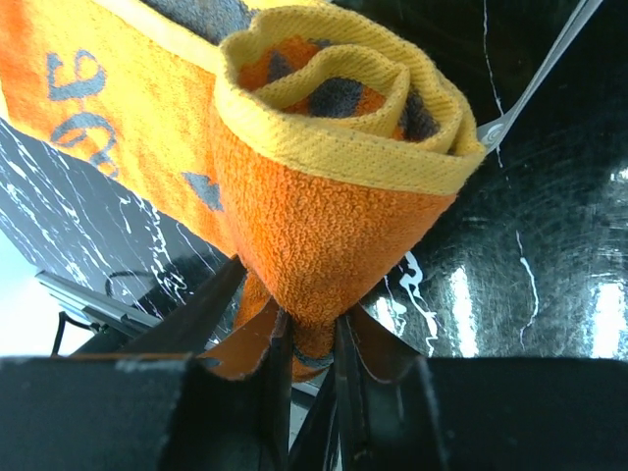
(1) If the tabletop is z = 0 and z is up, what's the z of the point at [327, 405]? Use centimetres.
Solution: about 5.2 centimetres
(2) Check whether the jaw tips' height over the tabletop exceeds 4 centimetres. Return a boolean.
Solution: false
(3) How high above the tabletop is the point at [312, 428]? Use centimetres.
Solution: about 6.2 centimetres
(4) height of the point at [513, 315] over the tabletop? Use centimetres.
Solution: about 0.0 centimetres
